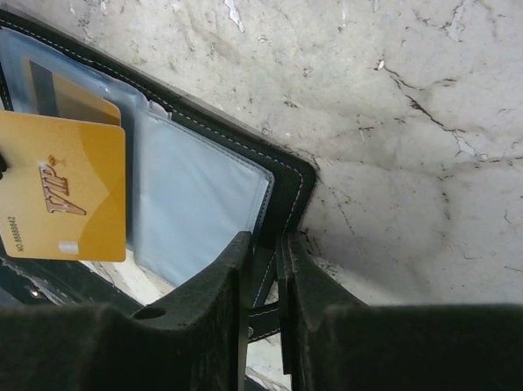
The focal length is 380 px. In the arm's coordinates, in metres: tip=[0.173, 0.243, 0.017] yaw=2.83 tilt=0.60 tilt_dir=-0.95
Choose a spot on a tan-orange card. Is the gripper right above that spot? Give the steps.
Tan-orange card: pixel (57, 198)
Where the gripper would land: (274, 230)
Gap right in the image ≈ -0.089 m
Gap up in the image ≈ 0.006 m
Image right, in the arm's axes = (cos(yaw), sin(yaw)) = (cos(2.83), sin(2.83)) = (-0.952, 0.307)
Image up, in the arm's axes = (-sin(yaw), cos(yaw)) = (-0.307, -0.952)
Move = gap right · image right + gap up · image up = -0.089 · (-0.952, 0.307) + 0.006 · (-0.307, -0.952) = (0.083, -0.033) m
Target = tip + move = (0.173, 0.243) + (0.083, -0.033) = (0.256, 0.210) m
Length of the move = √(0.083² + (-0.033)²) = 0.089 m
Lined up (within 0.02 m)? 0.089 ≥ 0.02, so no
